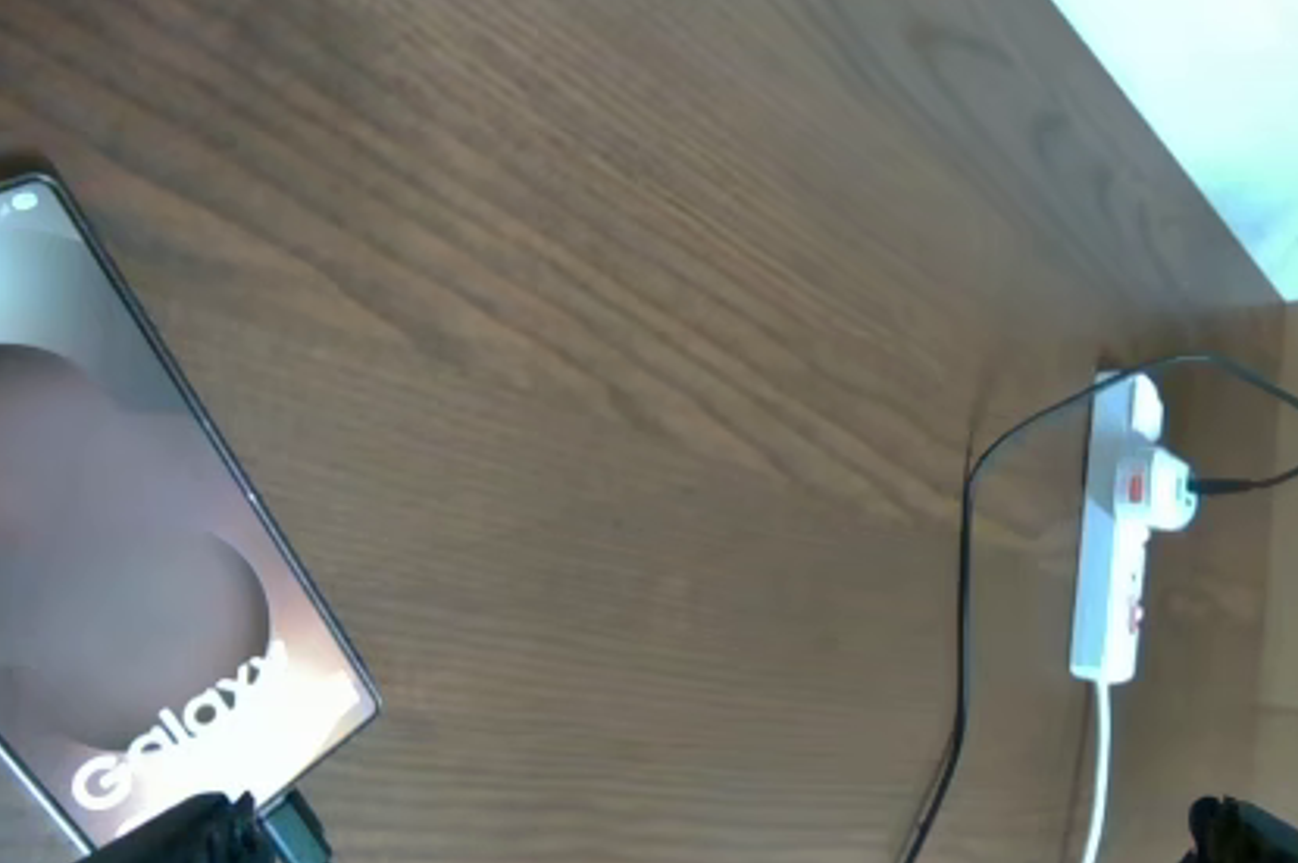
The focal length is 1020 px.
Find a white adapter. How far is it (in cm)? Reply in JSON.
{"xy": [1136, 492], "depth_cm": 63.9}
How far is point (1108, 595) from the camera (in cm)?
64.9
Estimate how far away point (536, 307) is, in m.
0.344
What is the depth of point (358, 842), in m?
0.299
